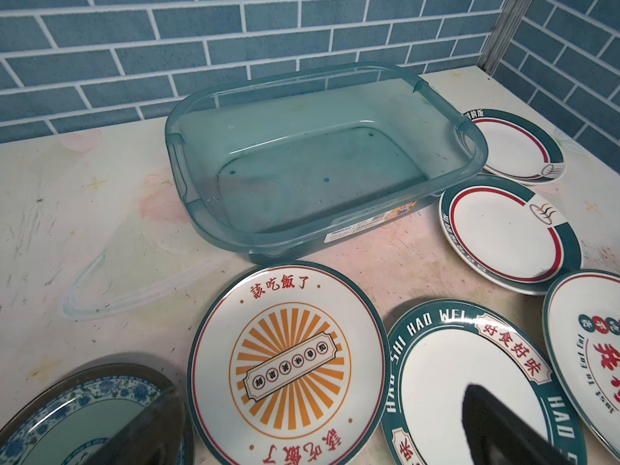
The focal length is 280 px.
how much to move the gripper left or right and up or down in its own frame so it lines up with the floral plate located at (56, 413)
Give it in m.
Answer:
left: 0.220 m; down: 0.144 m
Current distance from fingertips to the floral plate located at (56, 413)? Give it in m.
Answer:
0.275 m
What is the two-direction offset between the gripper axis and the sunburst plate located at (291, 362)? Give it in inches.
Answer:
left: 1.2 in; down: 5.6 in
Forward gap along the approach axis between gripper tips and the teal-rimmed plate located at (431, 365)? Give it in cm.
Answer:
13.5 cm
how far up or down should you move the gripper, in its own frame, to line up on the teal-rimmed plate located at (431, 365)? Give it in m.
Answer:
down: 0.155 m
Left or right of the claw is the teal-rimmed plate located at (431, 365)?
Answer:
right
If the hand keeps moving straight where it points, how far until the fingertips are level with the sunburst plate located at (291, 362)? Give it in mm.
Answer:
128 mm
